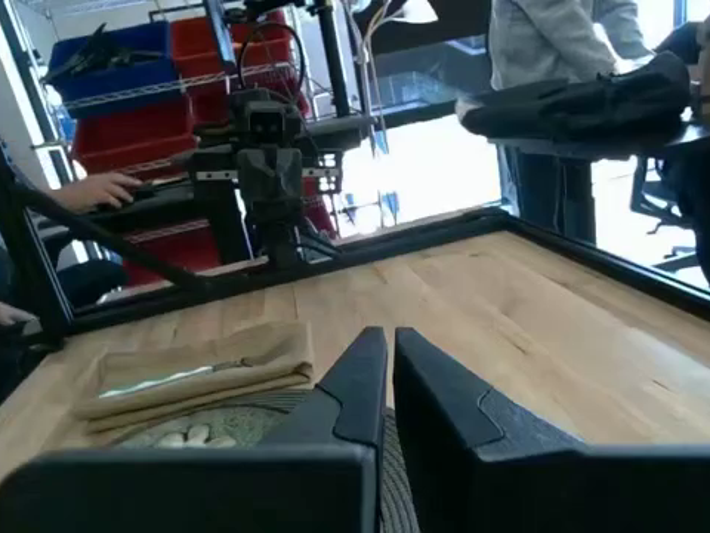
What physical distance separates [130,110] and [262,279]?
1922 mm

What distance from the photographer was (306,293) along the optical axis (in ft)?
2.243

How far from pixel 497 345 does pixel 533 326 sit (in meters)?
0.050

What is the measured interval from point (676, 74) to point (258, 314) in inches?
44.38

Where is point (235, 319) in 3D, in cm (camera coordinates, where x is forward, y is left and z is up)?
(65.3, 16.3, -7.2)

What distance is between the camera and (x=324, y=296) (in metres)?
0.665

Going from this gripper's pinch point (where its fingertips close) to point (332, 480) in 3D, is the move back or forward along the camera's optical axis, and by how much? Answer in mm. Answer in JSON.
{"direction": "back", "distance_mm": 76}

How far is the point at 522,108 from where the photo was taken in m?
1.336

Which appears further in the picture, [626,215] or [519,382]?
[626,215]

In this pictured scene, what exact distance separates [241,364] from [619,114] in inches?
43.43

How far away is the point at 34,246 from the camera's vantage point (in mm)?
703

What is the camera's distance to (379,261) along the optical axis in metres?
0.754

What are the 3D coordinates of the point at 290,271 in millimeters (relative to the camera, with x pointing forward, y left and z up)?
(766, 103, -9)

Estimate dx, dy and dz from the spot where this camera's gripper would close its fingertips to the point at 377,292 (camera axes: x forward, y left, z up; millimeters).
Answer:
(532, -22, -16)

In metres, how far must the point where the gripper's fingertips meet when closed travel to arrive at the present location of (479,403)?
0.041

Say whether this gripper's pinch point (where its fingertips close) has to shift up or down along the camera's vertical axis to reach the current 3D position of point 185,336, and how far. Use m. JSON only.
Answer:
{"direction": "down", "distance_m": 0.076}

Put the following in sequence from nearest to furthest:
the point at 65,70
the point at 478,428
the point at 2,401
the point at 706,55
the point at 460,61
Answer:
1. the point at 478,428
2. the point at 2,401
3. the point at 706,55
4. the point at 65,70
5. the point at 460,61

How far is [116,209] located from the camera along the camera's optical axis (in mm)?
1130

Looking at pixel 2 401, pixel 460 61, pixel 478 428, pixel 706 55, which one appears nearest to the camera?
pixel 478 428

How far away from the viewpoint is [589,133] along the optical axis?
1201 mm

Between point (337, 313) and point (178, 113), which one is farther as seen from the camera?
point (178, 113)

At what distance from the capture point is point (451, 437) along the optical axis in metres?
0.064

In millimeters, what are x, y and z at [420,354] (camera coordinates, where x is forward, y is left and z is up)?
(89, -12, -16)

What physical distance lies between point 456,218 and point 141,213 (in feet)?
2.487

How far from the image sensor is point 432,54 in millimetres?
3029

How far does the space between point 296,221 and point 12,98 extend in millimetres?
2696

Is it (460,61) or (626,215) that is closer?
(626,215)
